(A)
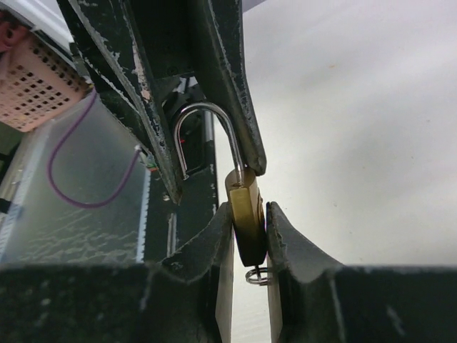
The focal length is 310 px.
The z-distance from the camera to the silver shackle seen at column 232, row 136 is 13.3 centimetres.
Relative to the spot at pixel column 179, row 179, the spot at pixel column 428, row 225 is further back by 14.3 centimetres.
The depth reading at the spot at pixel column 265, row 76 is 50.5 centimetres.
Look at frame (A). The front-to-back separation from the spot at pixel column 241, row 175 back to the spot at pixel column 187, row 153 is 35.9 centimetres.
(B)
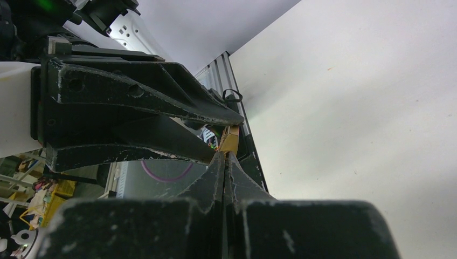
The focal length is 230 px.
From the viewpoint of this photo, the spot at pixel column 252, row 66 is 62.8 centimetres away.
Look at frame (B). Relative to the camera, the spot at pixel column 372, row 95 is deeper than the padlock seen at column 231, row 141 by 21.6 centimetres.
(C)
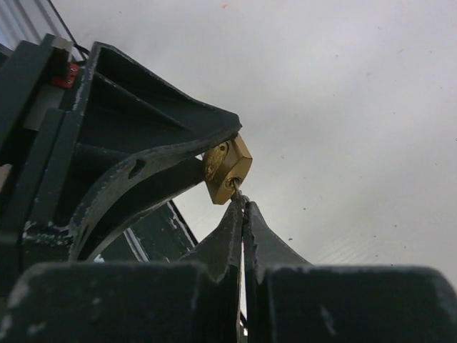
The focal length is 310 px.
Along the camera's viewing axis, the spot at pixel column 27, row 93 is 10.3 centimetres out.
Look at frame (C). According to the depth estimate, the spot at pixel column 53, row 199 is 8.0 centimetres from the camera.
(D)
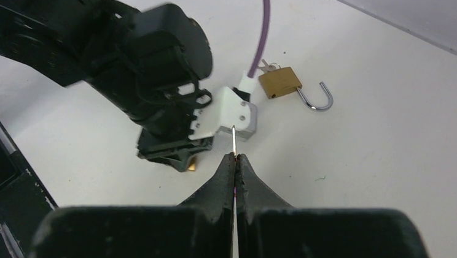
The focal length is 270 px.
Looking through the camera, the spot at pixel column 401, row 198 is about 38.0 centimetres away.
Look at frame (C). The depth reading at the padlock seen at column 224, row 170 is 16.4 centimetres.
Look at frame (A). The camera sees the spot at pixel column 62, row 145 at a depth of 74.0 centimetres.
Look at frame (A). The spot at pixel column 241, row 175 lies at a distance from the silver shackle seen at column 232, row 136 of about 1.8 centimetres.
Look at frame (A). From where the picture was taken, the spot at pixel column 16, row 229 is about 64.0 centimetres away.
